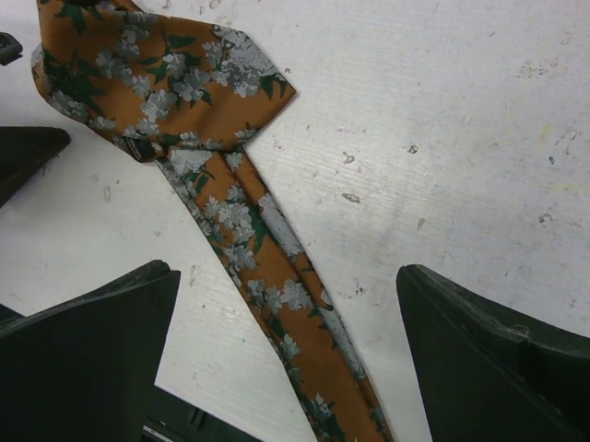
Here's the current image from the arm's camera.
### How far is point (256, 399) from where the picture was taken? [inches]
Approximately 9.6 in.

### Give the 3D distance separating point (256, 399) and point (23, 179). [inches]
Estimated: 9.0 in.

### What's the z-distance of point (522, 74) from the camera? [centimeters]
The depth is 21.8 cm.

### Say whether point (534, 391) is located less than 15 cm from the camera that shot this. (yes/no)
Yes.

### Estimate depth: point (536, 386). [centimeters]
I'd estimate 6.6 cm.

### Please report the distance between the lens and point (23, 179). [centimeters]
28.8 cm or so.

